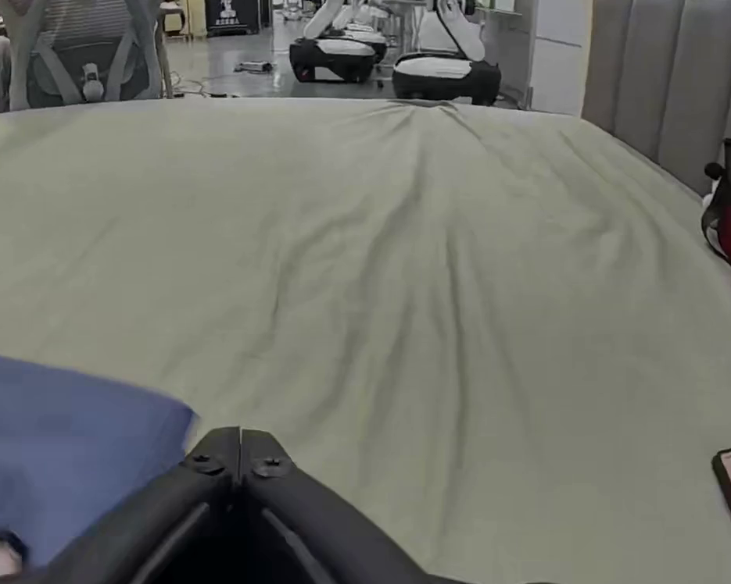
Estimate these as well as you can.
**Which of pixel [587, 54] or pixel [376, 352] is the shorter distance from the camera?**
pixel [376, 352]

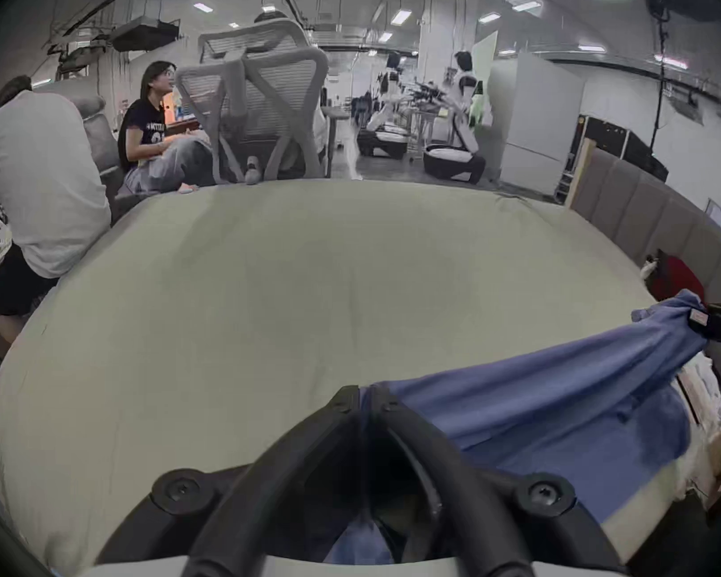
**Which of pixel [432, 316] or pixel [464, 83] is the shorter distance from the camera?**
pixel [432, 316]

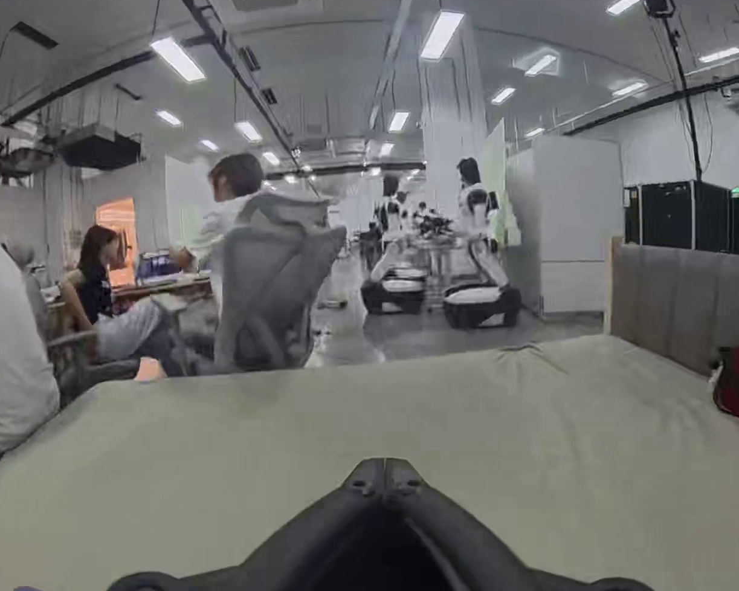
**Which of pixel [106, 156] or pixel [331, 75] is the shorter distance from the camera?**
pixel [106, 156]

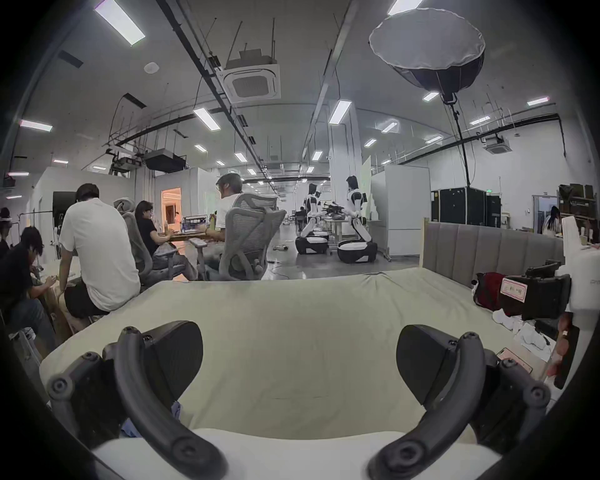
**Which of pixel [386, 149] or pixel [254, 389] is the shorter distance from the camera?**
pixel [254, 389]

